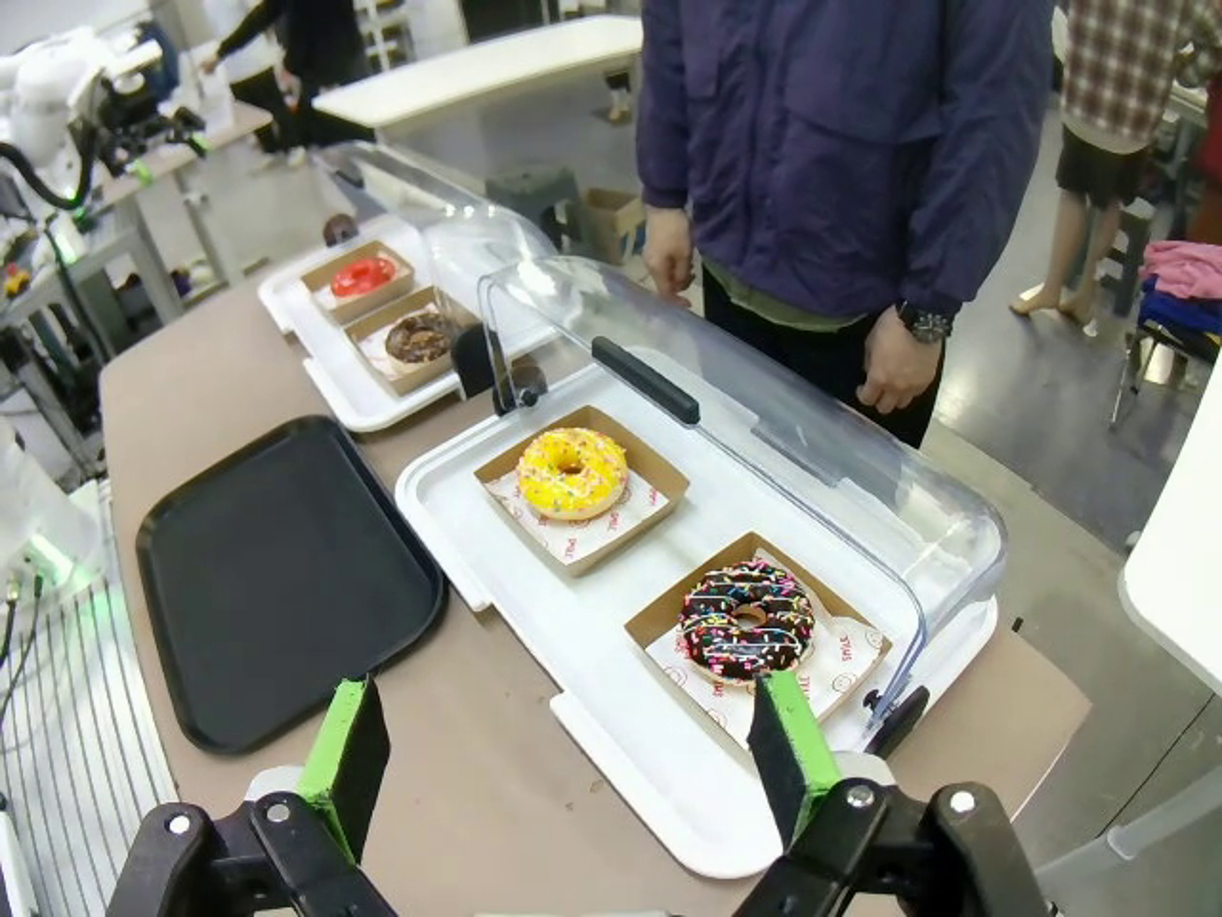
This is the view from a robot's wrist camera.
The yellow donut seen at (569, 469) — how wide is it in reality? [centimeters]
about 9.1cm
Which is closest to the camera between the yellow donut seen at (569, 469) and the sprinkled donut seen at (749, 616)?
the sprinkled donut
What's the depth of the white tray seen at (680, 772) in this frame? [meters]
about 0.421m
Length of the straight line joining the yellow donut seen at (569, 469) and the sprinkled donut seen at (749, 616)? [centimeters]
about 20.9cm
